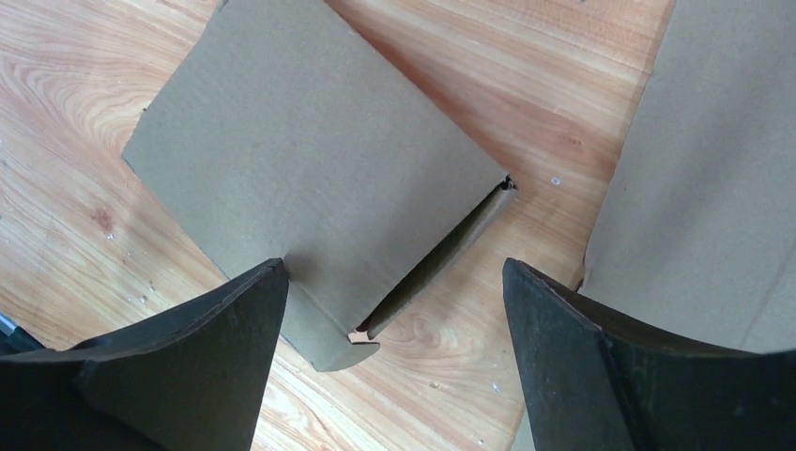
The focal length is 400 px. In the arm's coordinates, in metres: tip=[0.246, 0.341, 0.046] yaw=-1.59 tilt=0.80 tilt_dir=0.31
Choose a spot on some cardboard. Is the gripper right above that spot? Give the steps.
Cardboard: pixel (305, 163)
Spot straight below the gripper: (377, 271)
Gap right in the picture ≈ -0.026 m
Gap up in the picture ≈ 0.040 m
Picture right, in the arm's axes = (cos(yaw), sin(yaw)) = (cos(-1.59), sin(-1.59)) = (-0.019, -1.000)
Picture up, in the arm's axes = (-sin(yaw), cos(yaw)) = (1.000, -0.019)
Move = gap right · picture right + gap up · picture up = -0.026 · (-0.019, -1.000) + 0.040 · (1.000, -0.019) = (0.040, 0.025) m
New position = tip + move = (0.246, 0.341) + (0.040, 0.025) = (0.286, 0.366) m
Distance to move = √(0.040² + 0.025²) = 0.047 m
Lined up (within 0.02 m)? 0.047 ≥ 0.02, so no
